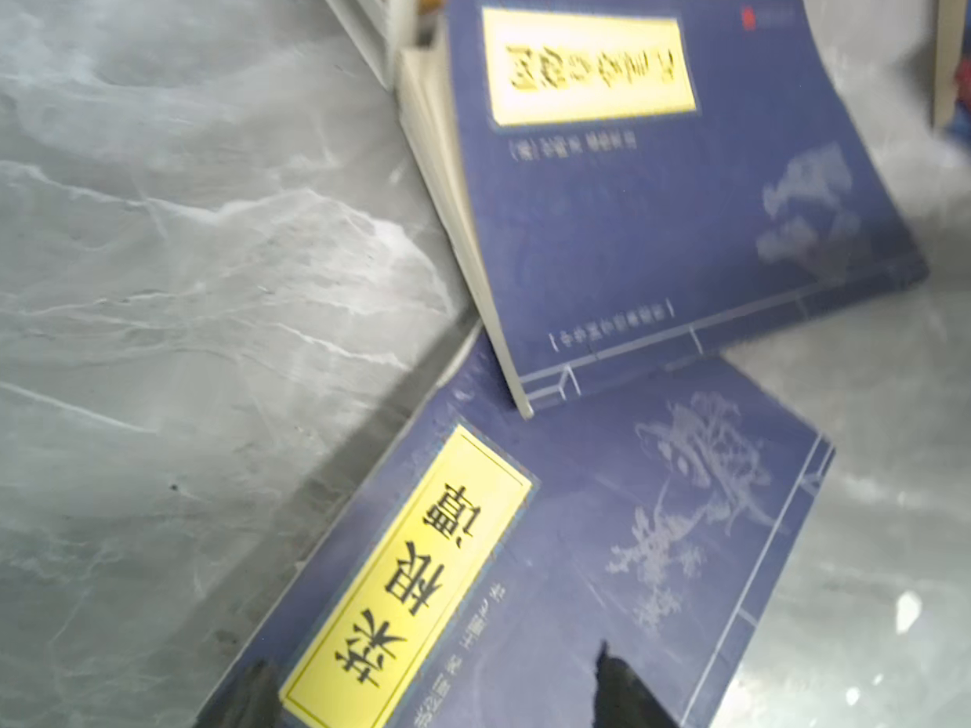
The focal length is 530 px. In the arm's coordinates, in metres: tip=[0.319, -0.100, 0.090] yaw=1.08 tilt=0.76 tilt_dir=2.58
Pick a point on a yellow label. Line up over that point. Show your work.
Yellow label: at (346, 683)
Spot straight below the gripper: (420, 643)
Offset right in the image ≈ -0.021 m
Offset up in the image ≈ -0.009 m
Image right, in the arm's axes = (cos(yaw), sin(yaw)) = (cos(1.08), sin(1.08)) = (0.471, 0.882)
Image up, in the arm's axes = (-sin(yaw), cos(yaw)) = (-0.882, 0.471)
Move = offset right × image right + offset up × image up = -0.021 × (0.471, 0.882) + (-0.009) × (-0.882, 0.471) = (-0.002, -0.023) m
Target = tip + move = (0.319, -0.100) + (-0.002, -0.023) = (0.317, -0.123) m
Distance to move = √((-0.002)² + (-0.023)²) = 0.023 m
Lined up before the move (within 0.02 m)? 0.023 ≥ 0.02, so no
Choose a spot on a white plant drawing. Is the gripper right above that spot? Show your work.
White plant drawing: at (717, 474)
Spot straight below the gripper: (420, 643)
Offset right in the image ≈ 0.102 m
Offset up in the image ≈ 0.048 m
Image right, in the arm's axes = (cos(yaw), sin(yaw)) = (cos(1.08), sin(1.08)) = (0.471, 0.882)
Image up, in the arm's axes = (-sin(yaw), cos(yaw)) = (-0.882, 0.471)
Move = offset right × image right + offset up × image up = 0.102 × (0.471, 0.882) + 0.048 × (-0.882, 0.471) = (0.006, 0.113) m
Target = tip + move = (0.319, -0.100) + (0.006, 0.113) = (0.325, 0.013) m
Distance to move = √(0.006² + 0.113²) = 0.113 m
Lined up (within 0.02 m)? 0.113 ≥ 0.02, so no
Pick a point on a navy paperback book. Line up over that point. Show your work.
Navy paperback book: at (607, 519)
Spot straight below the gripper: (420, 643)
Offset right in the image ≈ 0.061 m
Offset up in the image ≈ 0.034 m
Image right, in the arm's axes = (cos(yaw), sin(yaw)) = (cos(1.08), sin(1.08)) = (0.471, 0.882)
Image up, in the arm's axes = (-sin(yaw), cos(yaw)) = (-0.882, 0.471)
Move = offset right × image right + offset up × image up = 0.061 × (0.471, 0.882) + 0.034 × (-0.882, 0.471) = (-0.001, 0.070) m
Target = tip + move = (0.319, -0.100) + (-0.001, 0.070) = (0.318, -0.030) m
Distance to move = √((-0.001)² + 0.070²) = 0.070 m
Lined up before the move (within 0.02 m)? 0.070 ≥ 0.02, so no
